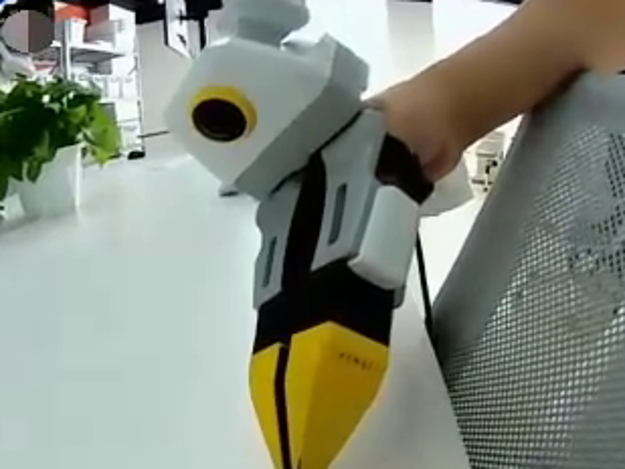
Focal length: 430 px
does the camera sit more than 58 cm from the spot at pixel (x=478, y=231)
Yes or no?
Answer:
No
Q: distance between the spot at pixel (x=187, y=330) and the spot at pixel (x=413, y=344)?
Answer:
14.8 cm
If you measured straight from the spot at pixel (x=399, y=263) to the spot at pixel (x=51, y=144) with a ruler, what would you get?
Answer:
74.6 cm
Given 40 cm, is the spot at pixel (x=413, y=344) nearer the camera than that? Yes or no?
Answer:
Yes
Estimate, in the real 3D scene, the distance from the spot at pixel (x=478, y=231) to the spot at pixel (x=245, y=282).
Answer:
18.7 cm
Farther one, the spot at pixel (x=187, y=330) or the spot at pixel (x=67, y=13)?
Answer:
The spot at pixel (x=67, y=13)
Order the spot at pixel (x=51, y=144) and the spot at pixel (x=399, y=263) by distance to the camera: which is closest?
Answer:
The spot at pixel (x=399, y=263)
